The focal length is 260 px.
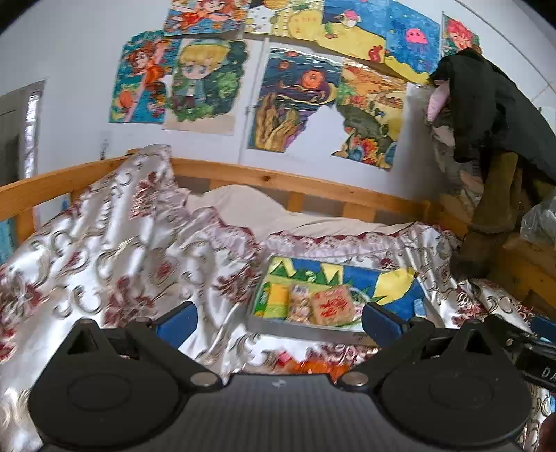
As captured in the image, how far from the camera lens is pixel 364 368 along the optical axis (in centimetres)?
6.4

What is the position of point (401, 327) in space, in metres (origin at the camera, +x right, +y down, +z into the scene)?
(0.050, 0.035, 0.094)

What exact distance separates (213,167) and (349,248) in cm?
48.8

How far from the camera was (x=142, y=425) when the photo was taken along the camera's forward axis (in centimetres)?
3.8

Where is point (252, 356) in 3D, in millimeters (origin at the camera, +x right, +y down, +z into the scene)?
(-40, 165, 346)

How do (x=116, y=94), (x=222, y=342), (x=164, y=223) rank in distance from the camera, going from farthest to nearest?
(x=116, y=94) → (x=164, y=223) → (x=222, y=342)

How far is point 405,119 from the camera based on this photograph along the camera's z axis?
79.8 cm

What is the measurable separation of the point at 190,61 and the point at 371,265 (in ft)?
2.92

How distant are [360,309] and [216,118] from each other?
728mm

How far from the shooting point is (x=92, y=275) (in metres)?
0.31

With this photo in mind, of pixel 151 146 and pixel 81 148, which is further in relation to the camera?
pixel 81 148

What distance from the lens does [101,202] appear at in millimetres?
421

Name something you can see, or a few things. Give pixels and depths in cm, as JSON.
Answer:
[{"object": "metal-rimmed tray", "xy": [313, 332], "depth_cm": 38.6}, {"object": "orange-red square packet", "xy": [332, 308], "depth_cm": 43.7}, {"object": "green-yellow packet", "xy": [275, 301], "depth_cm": 49.3}, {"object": "shiny patterned bedspread", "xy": [115, 250], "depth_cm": 38.5}, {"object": "orange wrapper", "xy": [313, 367], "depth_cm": 30.1}]

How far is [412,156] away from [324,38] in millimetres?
543

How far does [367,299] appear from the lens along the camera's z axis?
0.51 meters

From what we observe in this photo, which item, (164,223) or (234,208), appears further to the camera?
(234,208)

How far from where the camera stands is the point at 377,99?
2.535ft

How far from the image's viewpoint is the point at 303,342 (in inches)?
15.32
